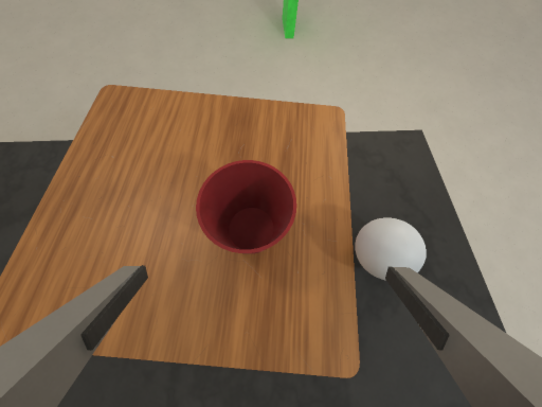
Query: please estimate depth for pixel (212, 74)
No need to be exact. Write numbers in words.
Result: one thousand two hundred thirty-two millimetres
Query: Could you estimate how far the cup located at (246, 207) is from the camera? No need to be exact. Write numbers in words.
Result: two hundred seventy-one millimetres
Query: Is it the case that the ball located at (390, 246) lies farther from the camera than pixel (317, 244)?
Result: no
